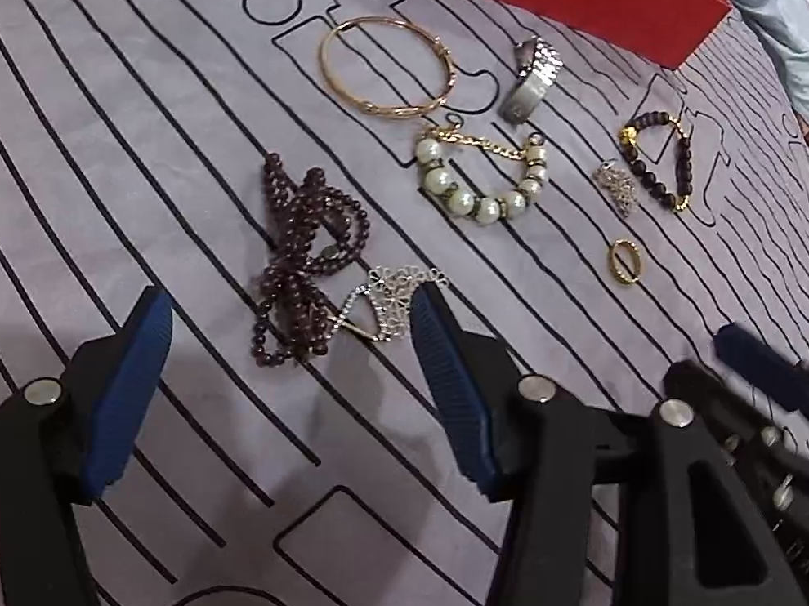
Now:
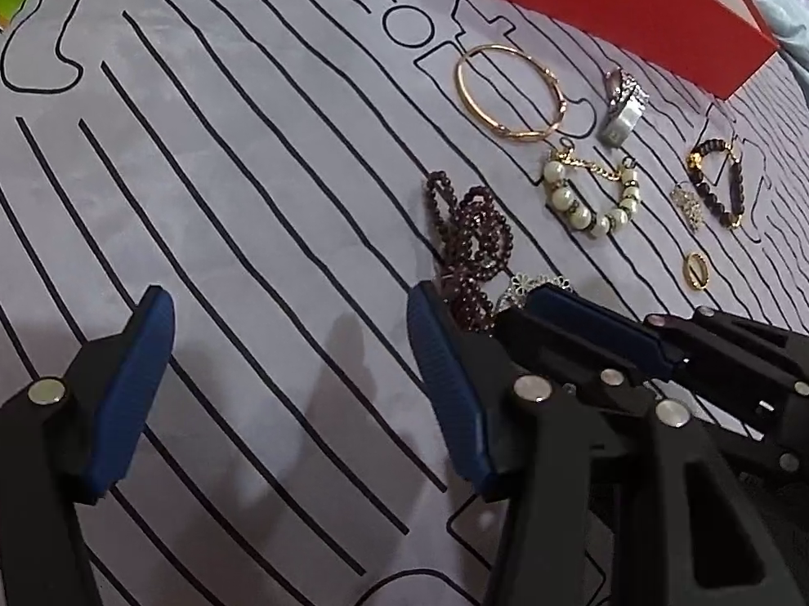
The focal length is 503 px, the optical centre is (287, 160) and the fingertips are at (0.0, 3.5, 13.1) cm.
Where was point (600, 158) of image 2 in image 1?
[500, 135]
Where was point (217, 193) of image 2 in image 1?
[41, 181]
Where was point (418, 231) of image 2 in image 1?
[252, 218]
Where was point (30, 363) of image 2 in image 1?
out of view
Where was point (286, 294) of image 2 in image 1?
[96, 282]
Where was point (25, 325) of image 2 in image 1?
out of view
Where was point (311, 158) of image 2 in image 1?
[137, 144]
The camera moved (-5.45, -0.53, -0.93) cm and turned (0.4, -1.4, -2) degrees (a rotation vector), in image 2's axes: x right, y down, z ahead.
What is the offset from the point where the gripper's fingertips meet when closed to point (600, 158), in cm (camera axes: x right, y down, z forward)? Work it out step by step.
Same point in image 1: (500, 135)
Lens distortion: too large to triangulate
Depth by eye ≈ 20.8 cm
Right of the camera ≈ 15.0 cm
Down from the camera ≈ -0.1 cm
From the fingertips = (right, down, depth) − fingertips = (15.0, -0.1, 20.8) − (0.0, 3.5, 13.1) = (15.0, -3.6, 7.7) cm
Would the fingertips close on that exact spot? no
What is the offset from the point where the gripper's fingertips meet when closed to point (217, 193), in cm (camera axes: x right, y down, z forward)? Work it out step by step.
Same point in image 1: (41, 181)
Lens distortion: too large to triangulate
Depth by eye ≈ 16.2 cm
Right of the camera = (x − centre x) × depth ÷ focal length = (217 − 287) × 16.2 ÷ 503 = -2.3 cm
Down from the camera = (y − centre y) × depth ÷ focal length = (193 − 160) × 16.2 ÷ 503 = 1.1 cm
From the fingertips = (right, down, depth) − fingertips = (-2.3, 1.1, 16.2) − (0.0, 3.5, 13.1) = (-2.3, -2.4, 3.1) cm
Would the fingertips close on that exact spot? no
